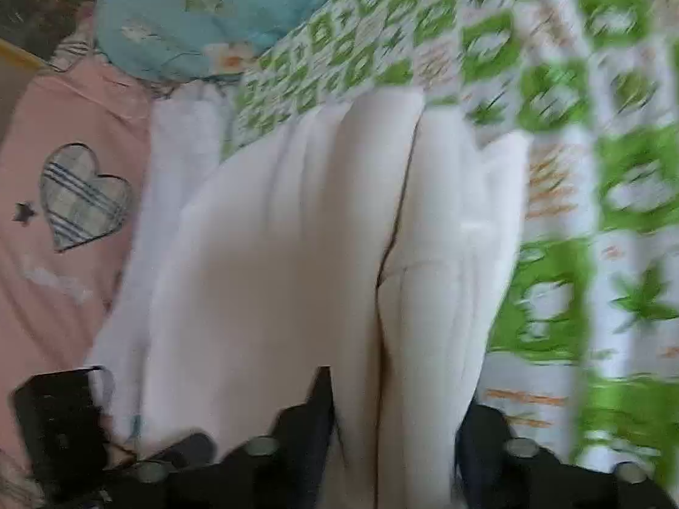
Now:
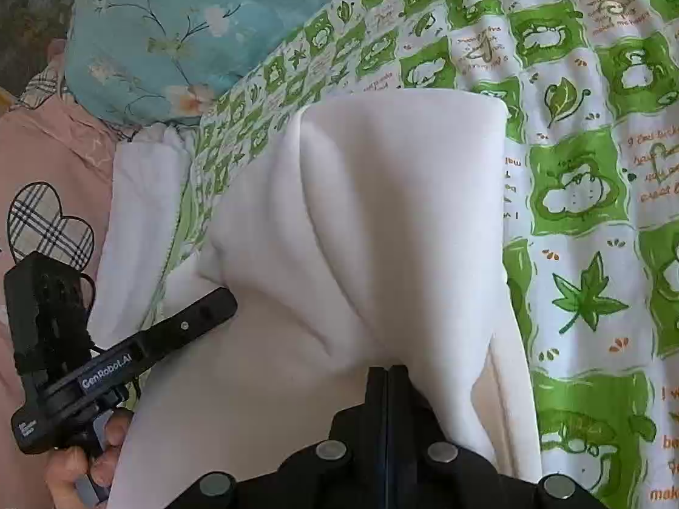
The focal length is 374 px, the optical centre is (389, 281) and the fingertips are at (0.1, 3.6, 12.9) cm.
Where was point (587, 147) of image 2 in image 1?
[655, 144]
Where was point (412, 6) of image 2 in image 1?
out of view
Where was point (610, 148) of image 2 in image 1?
[678, 149]
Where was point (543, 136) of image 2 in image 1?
[612, 124]
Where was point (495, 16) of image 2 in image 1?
out of view
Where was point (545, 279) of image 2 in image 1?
[606, 278]
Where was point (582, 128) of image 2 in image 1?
[651, 123]
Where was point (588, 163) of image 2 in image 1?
[656, 161]
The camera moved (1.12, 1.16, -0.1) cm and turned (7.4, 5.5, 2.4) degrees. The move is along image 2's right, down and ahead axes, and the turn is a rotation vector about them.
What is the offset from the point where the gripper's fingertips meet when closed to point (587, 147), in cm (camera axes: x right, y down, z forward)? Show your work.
In image 1: (655, 144)
Lens distortion: too large to triangulate
Estimated depth ≈ 12.9 cm
Right of the camera ≈ 8.0 cm
Down from the camera ≈ -5.4 cm
Offset = (right, down, depth) - fingertips = (8.0, -5.4, 12.9) - (0.1, 3.6, 12.9) = (7.9, -9.0, 0.0) cm
Between the fingers? no
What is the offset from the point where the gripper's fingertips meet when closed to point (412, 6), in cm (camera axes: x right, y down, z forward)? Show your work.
In image 1: out of view, so can't triangulate
Estimated depth ≈ 22.5 cm
Right of the camera ≈ 1.7 cm
Down from the camera ≈ -20.7 cm
Offset = (right, down, depth) - fingertips = (1.7, -20.7, 22.5) - (0.1, 3.6, 12.9) = (1.6, -24.3, 9.6) cm
Between the fingers? no
